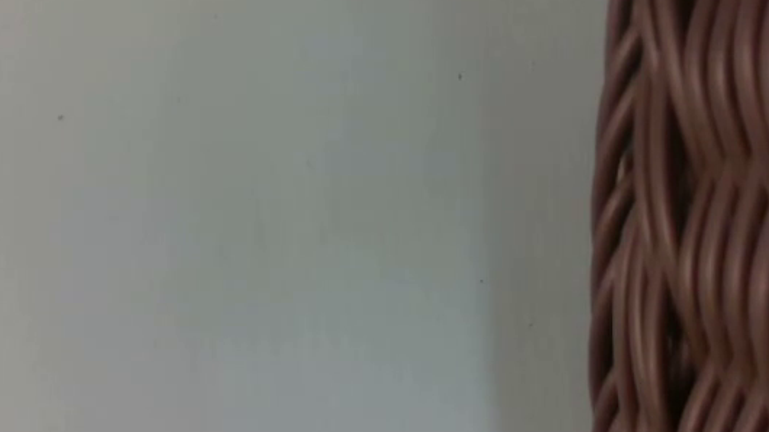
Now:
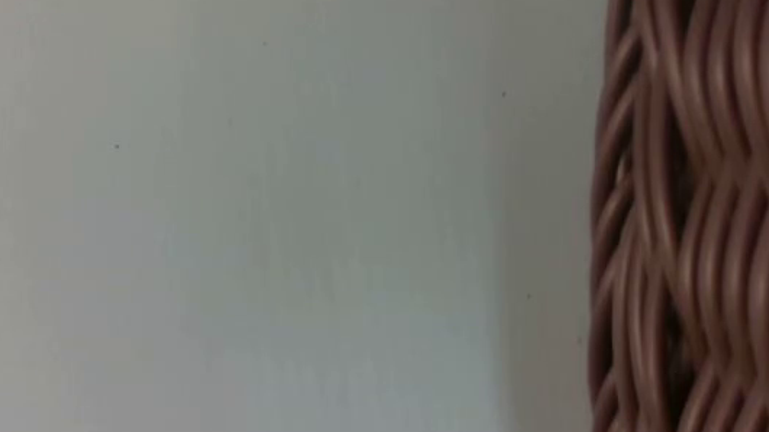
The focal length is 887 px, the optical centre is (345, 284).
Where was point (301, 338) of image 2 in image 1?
[253, 320]
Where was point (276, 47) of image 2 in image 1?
[232, 22]
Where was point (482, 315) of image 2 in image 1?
[437, 300]
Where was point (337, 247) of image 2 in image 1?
[292, 228]
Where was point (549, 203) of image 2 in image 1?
[506, 189]
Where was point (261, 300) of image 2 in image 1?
[213, 281]
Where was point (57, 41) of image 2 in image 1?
[3, 8]
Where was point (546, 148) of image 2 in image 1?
[504, 133]
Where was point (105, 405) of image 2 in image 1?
[49, 385]
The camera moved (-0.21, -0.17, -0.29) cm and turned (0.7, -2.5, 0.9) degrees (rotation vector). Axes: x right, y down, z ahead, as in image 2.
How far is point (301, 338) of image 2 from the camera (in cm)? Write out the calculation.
In image 1: (253, 320)
Lens distortion: small
Corrected for the turn = (253, 320) rotated by (-0.7, 2.5, -0.9) degrees = (293, 332)
Parallax in x = 293 - 301 = -8 px, too small to triangulate
Depth by eye ≈ 24.1 cm
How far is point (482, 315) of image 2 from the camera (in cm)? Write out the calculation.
In image 1: (437, 300)
Lens distortion: small
Corrected for the turn = (437, 300) rotated by (-0.7, 2.5, -0.9) degrees = (477, 309)
Parallax in y = 309 - 315 = -6 px, too small to triangulate
Depth by eye ≈ 26.0 cm
